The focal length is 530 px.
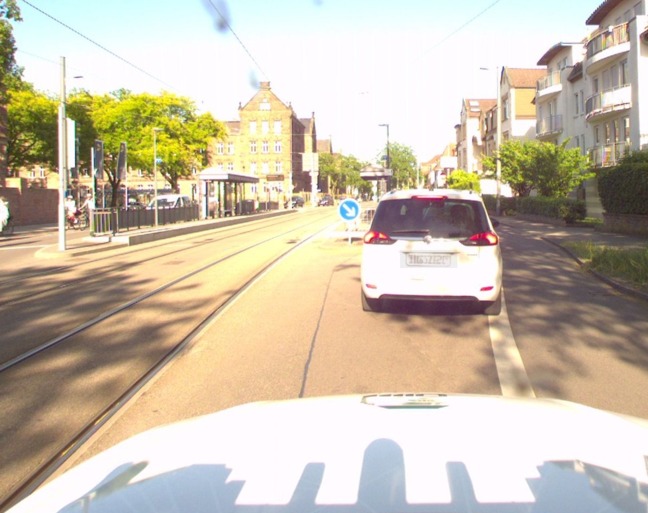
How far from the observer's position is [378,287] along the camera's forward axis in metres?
6.45

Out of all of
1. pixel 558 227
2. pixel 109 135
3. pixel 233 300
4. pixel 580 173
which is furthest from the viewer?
pixel 109 135

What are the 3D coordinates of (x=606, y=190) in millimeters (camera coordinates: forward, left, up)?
(17238, -9980, 2235)

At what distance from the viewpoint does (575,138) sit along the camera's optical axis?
3159 centimetres

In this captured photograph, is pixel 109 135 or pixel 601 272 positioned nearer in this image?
pixel 601 272

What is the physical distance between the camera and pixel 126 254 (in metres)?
16.2

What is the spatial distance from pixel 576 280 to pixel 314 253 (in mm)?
7366

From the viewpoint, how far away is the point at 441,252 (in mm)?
6298

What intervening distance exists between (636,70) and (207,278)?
22267 millimetres

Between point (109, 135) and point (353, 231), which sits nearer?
point (353, 231)

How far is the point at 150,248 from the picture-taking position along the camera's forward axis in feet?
59.0

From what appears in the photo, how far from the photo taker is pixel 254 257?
14.0 metres

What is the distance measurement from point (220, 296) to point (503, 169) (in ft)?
93.5

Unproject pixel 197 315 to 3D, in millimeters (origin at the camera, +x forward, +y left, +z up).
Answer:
(7364, 1577, -725)

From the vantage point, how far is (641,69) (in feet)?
72.0

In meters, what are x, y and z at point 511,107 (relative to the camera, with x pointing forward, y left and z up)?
(46.31, -17.71, 13.67)

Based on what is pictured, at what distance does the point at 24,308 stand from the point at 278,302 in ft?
12.3

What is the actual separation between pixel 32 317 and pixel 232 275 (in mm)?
3752

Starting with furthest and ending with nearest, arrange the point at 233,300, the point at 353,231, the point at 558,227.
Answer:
the point at 558,227 → the point at 353,231 → the point at 233,300

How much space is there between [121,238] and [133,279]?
8380 millimetres

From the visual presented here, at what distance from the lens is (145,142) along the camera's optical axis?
178ft

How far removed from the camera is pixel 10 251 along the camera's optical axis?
58.2 feet

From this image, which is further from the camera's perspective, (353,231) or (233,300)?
(353,231)
